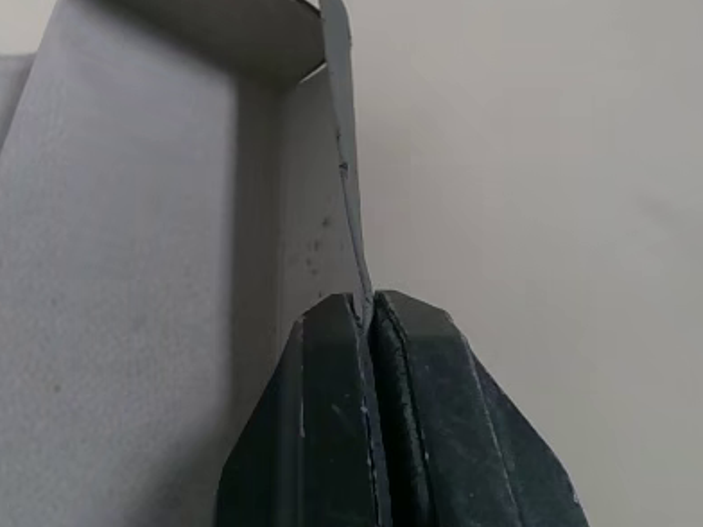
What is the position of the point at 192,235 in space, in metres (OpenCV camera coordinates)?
(-0.028, -0.005, 0.125)

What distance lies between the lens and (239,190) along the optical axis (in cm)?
13.6

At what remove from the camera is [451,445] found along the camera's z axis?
0.07 metres

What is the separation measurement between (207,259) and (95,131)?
35 millimetres

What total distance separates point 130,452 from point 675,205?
13.4cm

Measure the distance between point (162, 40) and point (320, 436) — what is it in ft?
0.39

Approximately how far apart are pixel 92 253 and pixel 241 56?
67 millimetres

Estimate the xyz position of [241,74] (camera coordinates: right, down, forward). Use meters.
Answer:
(-0.025, -0.043, 0.160)

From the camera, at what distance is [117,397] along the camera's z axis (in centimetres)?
10.2

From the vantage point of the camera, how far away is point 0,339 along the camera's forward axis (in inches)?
3.97

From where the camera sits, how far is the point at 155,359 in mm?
108

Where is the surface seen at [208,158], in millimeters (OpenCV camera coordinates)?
(-28, -21, 137)

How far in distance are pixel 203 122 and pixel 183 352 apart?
0.177 feet

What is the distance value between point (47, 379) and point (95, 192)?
0.04 metres

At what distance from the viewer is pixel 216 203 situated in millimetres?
131

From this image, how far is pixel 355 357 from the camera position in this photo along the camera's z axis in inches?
2.98

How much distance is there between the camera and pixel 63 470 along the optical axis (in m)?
0.09

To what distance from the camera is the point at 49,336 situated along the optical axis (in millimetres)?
103
